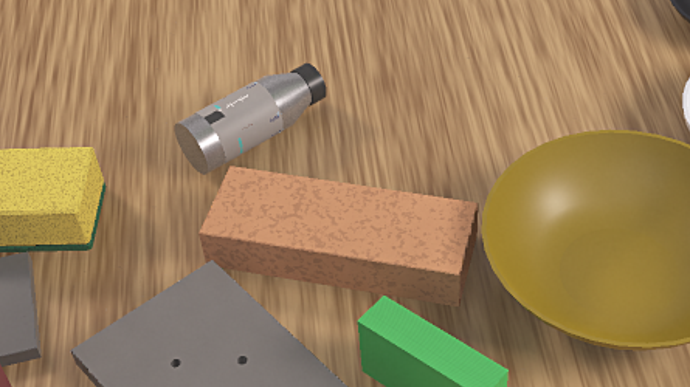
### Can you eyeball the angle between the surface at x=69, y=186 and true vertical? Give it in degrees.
90

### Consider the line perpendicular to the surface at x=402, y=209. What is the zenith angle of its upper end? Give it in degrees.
0

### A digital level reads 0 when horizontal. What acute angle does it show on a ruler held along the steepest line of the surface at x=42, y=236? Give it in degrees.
88

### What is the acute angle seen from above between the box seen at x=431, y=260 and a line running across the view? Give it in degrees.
15

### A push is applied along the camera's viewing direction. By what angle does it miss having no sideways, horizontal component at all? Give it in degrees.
44

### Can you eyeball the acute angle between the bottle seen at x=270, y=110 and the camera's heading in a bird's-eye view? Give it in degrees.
55

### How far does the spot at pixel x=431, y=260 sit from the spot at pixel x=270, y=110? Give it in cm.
19

